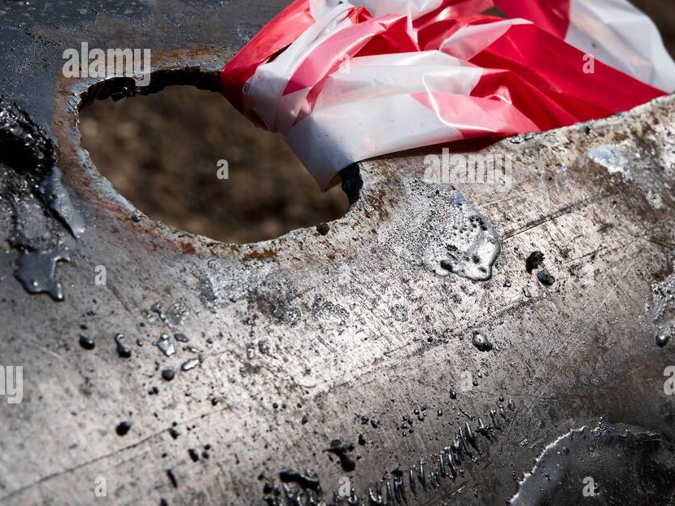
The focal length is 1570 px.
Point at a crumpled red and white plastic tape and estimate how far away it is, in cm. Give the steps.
Location: (446, 61)
Edge pixels: (221, 86), (659, 35)
Apparent size = sqrt((659 - 221)^2 + (86 - 35)^2) = 441 px
Real size ≈ 18.0 cm
Depth = focal length * real size / apparent size = 1570 * 18.0 / 441 = 64.1 cm
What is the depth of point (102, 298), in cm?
54.3
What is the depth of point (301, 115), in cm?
60.4
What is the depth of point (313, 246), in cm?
56.6
